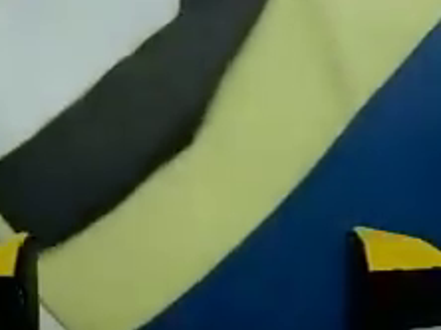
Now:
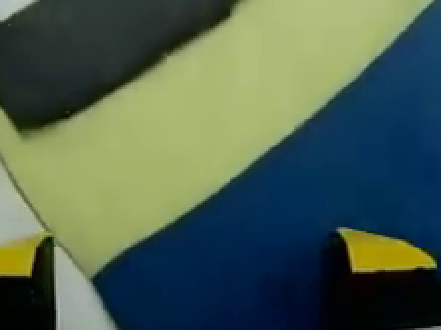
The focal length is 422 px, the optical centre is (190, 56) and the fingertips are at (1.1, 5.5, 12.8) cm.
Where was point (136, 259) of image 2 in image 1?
out of view
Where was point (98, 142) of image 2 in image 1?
[99, 253]
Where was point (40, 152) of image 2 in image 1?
[52, 267]
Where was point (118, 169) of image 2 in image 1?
[116, 275]
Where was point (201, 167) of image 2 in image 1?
[187, 262]
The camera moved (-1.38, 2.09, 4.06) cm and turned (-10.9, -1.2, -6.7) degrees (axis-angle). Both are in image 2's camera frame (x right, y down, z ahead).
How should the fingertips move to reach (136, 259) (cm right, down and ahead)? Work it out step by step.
Same point in image 1: out of view, so can't triangulate
Estimated depth ≈ 13.4 cm
Right of the camera ≈ -1.9 cm
Down from the camera ≈ 7.1 cm
From the fingertips = (right, down, depth) - fingertips = (-1.9, 7.1, 13.4) - (1.1, 5.5, 12.8) = (-3.0, 1.6, 0.6) cm
Between the fingers? maybe
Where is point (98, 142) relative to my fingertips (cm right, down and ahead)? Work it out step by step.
Same point in image 1: (99, 253)
Lens distortion: too large to triangulate
Estimated depth ≈ 17.2 cm
Right of the camera ≈ -3.9 cm
Down from the camera ≈ 3.6 cm
From the fingertips = (right, down, depth) - fingertips = (-3.9, 3.6, 17.2) - (1.1, 5.5, 12.8) = (-5.0, -1.9, 4.4) cm
Between the fingers? no
